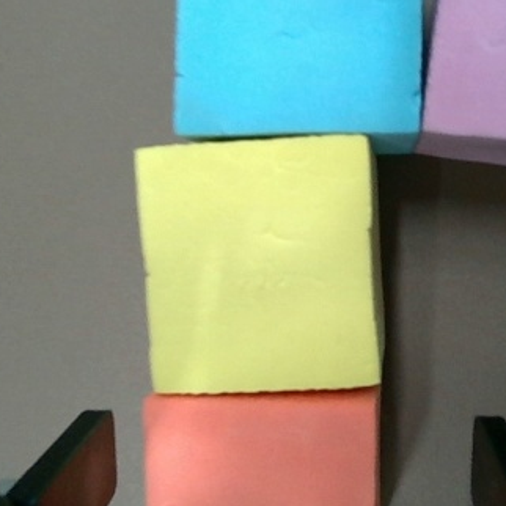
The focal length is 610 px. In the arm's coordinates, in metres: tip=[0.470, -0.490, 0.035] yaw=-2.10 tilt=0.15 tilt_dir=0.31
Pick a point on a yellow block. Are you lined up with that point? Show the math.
Yellow block: at (258, 266)
Spot straight below the gripper: (295, 447)
Gap right in the picture: about -0.006 m
Gap up in the picture: about 0.050 m
Picture right, in the arm's axes = (cos(yaw), sin(yaw)) = (cos(-2.10), sin(-2.10)) = (-0.505, -0.863)
Picture up, in the arm's axes = (-sin(yaw), cos(yaw)) = (0.863, -0.505)
Move = gap right * picture right + gap up * picture up = -0.006 * (-0.505, -0.863) + 0.050 * (0.863, -0.505) = (0.046, -0.020) m
New position = tip + move = (0.470, -0.490) + (0.046, -0.020) = (0.516, -0.510) m
Length of the move = sqrt(0.046^2 + (-0.020)^2) = 0.050 m
Lined up (within 0.02 m)? 0.050 >= 0.02, so no
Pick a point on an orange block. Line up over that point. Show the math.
Orange block: at (264, 492)
Spot straight below the gripper: (295, 447)
Gap right in the picture: about -0.006 m
Gap up in the picture: about -0.007 m
Picture right, in the arm's axes = (cos(yaw), sin(yaw)) = (cos(-2.10), sin(-2.10)) = (-0.505, -0.863)
Picture up, in the arm's axes = (-sin(yaw), cos(yaw)) = (0.863, -0.505)
Move = gap right * picture right + gap up * picture up = -0.006 * (-0.505, -0.863) + (-0.007) * (0.863, -0.505) = (-0.003, 0.009) m
New position = tip + move = (0.470, -0.490) + (-0.003, 0.009) = (0.467, -0.481) m
Length of the move = sqrt((-0.003)^2 + 0.009^2) = 0.009 m
Lined up already (within 0.02 m)? 0.009 < 0.02, so yes
